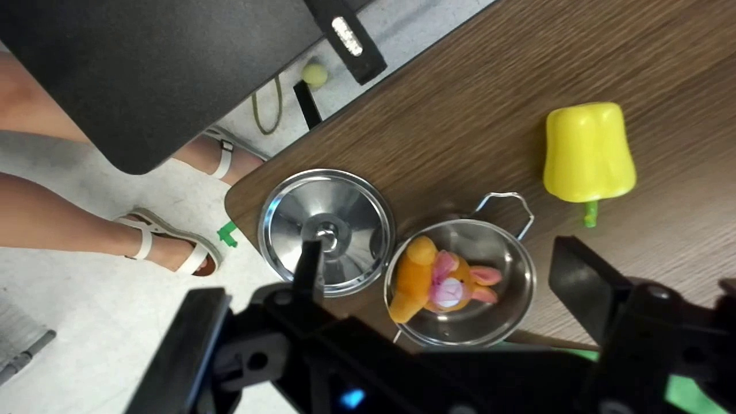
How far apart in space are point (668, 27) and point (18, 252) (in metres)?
1.407

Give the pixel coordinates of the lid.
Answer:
(322, 215)

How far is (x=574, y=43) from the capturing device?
255 millimetres

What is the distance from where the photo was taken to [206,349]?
93mm

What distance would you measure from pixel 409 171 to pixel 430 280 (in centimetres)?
7.5

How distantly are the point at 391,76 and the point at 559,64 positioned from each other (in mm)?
103

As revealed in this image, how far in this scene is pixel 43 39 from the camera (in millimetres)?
257

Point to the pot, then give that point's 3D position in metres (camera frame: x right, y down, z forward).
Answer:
[484,244], at (0.080, 0.025, 0.291)

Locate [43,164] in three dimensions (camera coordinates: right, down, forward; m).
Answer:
(-0.790, -0.106, 1.028)

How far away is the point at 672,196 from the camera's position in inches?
11.30

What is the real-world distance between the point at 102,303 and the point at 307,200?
113.5cm

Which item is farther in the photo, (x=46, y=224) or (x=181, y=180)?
(x=181, y=180)

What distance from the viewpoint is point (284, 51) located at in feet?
0.815

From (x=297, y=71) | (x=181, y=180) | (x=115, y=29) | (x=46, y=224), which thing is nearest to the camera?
(x=115, y=29)

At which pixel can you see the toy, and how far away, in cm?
(445,282), 27.3 cm

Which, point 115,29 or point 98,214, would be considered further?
point 98,214

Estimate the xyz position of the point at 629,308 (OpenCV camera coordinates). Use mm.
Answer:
(65, 25, 105)

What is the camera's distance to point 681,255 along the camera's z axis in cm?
30.1

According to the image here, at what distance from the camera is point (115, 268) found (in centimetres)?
112.2

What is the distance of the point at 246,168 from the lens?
0.976m
